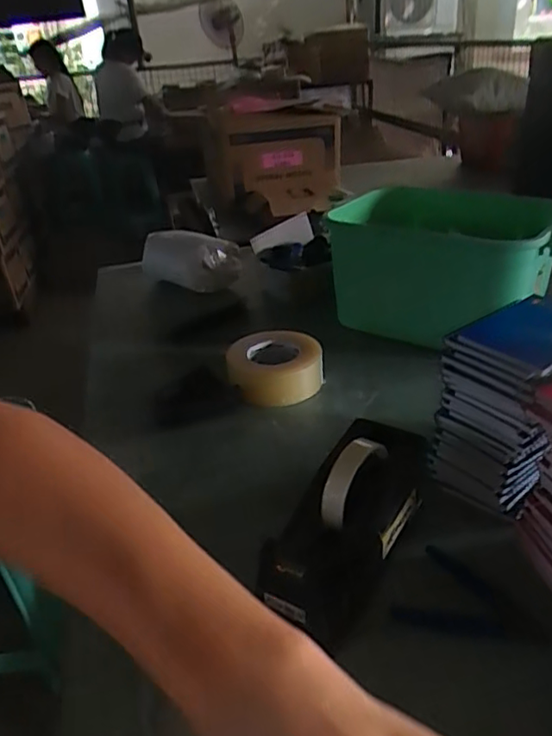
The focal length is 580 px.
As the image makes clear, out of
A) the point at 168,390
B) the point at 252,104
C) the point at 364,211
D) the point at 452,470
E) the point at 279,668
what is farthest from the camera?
the point at 252,104

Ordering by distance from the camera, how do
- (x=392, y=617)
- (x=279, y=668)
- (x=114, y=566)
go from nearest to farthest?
(x=279, y=668) → (x=114, y=566) → (x=392, y=617)

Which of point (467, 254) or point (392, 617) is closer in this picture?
point (392, 617)

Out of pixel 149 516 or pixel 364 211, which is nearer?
pixel 149 516

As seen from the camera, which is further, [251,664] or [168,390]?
[168,390]

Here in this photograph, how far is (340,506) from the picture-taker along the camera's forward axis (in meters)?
0.478

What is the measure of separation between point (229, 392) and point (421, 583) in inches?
14.62

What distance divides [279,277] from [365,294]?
196 millimetres

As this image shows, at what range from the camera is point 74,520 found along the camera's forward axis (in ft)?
0.795

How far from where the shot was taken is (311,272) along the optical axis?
1.066m

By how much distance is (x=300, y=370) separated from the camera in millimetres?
792

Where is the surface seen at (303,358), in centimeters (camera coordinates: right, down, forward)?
(3.8, -1.3, 80.9)

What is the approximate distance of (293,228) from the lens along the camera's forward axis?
3.886 ft

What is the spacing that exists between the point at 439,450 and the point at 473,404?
0.258 feet

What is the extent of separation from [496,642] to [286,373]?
1.367 ft

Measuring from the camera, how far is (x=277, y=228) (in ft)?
3.889

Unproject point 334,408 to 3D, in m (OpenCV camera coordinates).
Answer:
(0.081, 0.056, 0.800)

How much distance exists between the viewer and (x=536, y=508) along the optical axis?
50.4cm

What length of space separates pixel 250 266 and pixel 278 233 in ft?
0.297

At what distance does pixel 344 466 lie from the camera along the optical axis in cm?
49.4

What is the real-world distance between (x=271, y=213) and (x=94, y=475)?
1954 mm

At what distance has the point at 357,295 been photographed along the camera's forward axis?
3.180 ft

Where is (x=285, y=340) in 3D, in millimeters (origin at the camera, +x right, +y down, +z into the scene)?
(13, -40, 857)
